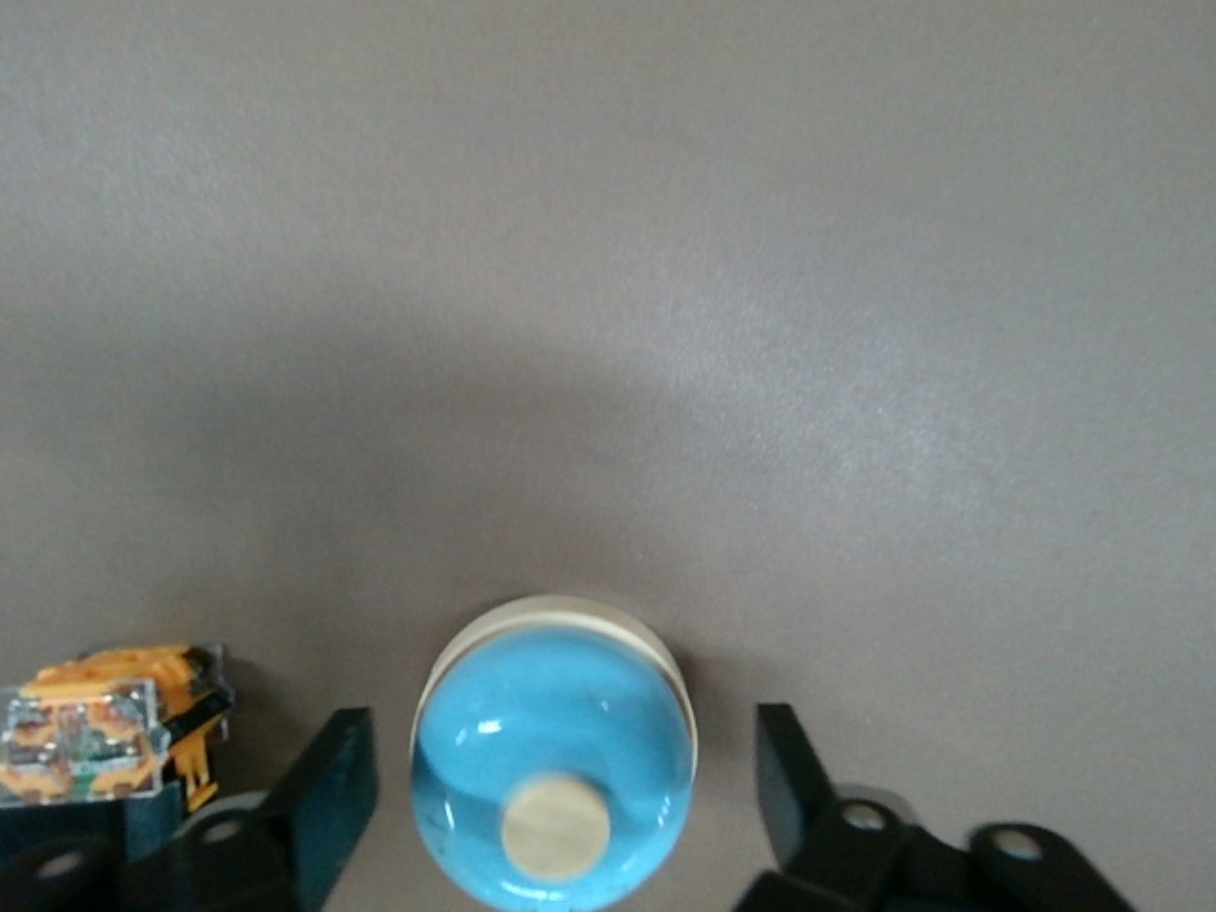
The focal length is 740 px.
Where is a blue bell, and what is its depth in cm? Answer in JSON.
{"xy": [553, 770], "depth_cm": 13.7}
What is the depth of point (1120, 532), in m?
0.173
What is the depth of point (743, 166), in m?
0.164
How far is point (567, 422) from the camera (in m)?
0.168
